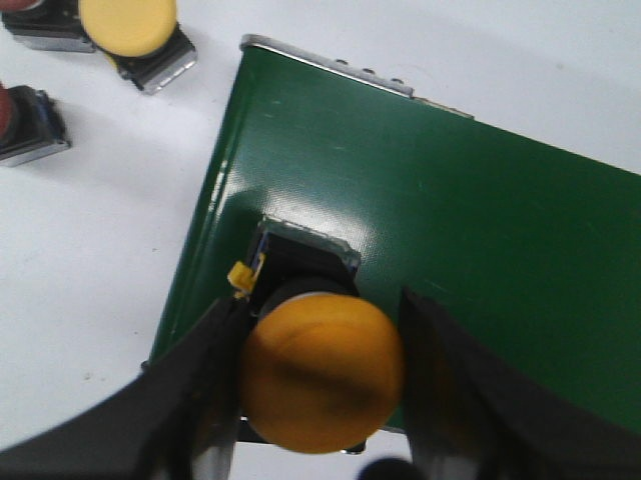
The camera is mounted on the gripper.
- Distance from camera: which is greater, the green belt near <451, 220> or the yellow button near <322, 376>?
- The green belt, it's more distant.
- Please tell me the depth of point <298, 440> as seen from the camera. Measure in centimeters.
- Depth: 10.7 cm.
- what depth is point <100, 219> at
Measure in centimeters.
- Estimated at 27.4 cm.
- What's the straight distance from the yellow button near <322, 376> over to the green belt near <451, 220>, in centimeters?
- The distance is about 14.5 cm.
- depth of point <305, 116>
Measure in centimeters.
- Approximately 22.0 cm.
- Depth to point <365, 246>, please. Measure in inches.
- Estimated at 8.9 in.
